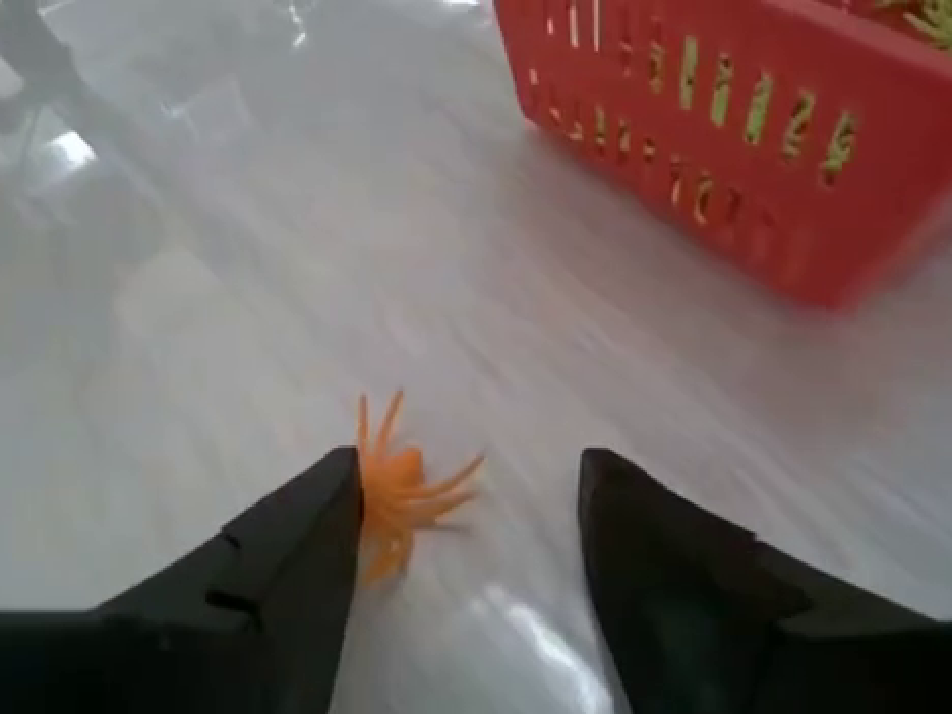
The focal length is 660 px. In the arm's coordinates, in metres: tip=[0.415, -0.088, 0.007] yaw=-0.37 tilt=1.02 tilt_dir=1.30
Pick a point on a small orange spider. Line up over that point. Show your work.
Small orange spider: pixel (403, 487)
Going straight down, the gripper lands at: (481, 494)
Gap right in the image: about -0.013 m
Gap up in the image: about 0.001 m
Image right, in the arm's axes = (cos(yaw), sin(yaw)) = (cos(-0.37), sin(-0.37)) = (0.932, -0.362)
Image up, in the arm's axes = (-sin(yaw), cos(yaw)) = (0.362, 0.932)
Move = gap right * image right + gap up * image up = -0.013 * (0.932, -0.362) + 0.001 * (0.362, 0.932) = (-0.012, 0.006) m
Target = tip + move = (0.415, -0.088) + (-0.012, 0.006) = (0.403, -0.082) m
Distance to move = sqrt((-0.012)^2 + 0.006^2) = 0.013 m
Lined up already (within 0.02 m)? 0.013 < 0.02, so yes
